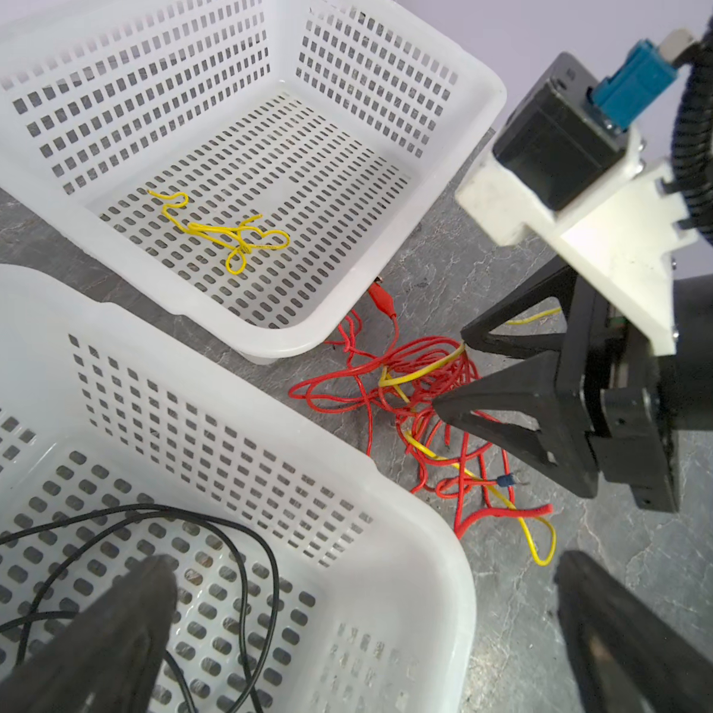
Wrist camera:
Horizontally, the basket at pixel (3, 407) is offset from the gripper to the left.
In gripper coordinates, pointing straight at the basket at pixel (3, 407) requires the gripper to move down.
